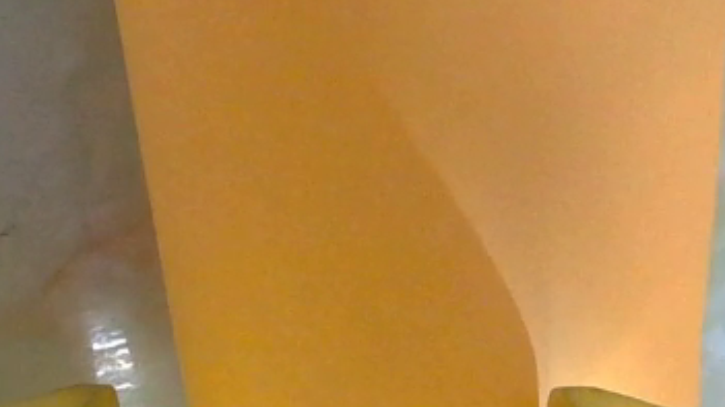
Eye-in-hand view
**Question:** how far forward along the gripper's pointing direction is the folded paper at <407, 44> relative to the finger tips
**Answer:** 0.9 inches

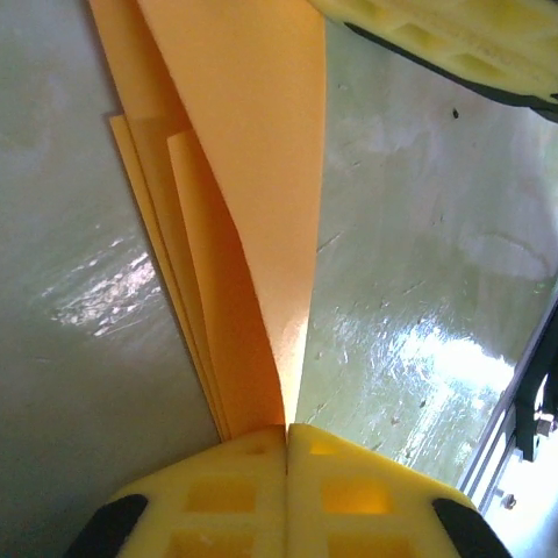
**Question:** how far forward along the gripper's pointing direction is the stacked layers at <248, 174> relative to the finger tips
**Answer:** 0.2 inches

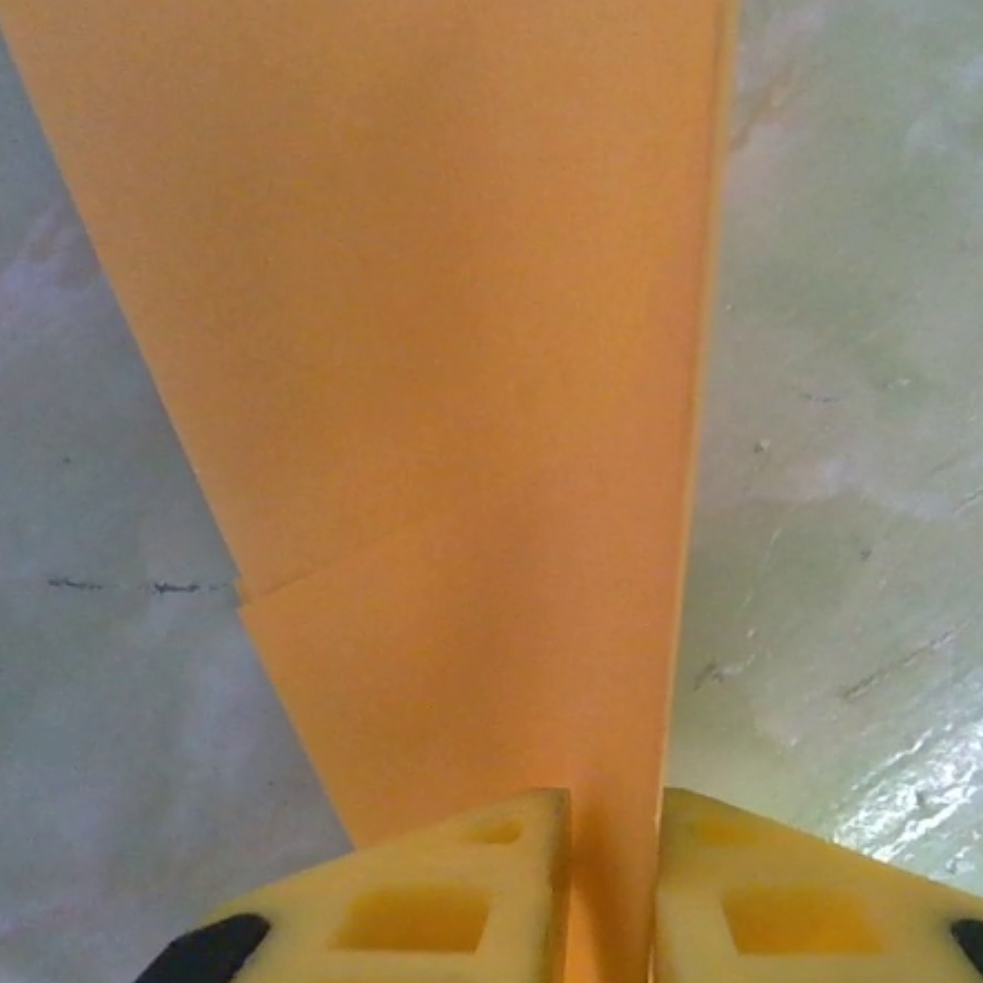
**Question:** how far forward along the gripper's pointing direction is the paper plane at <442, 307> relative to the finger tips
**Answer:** 1.2 inches

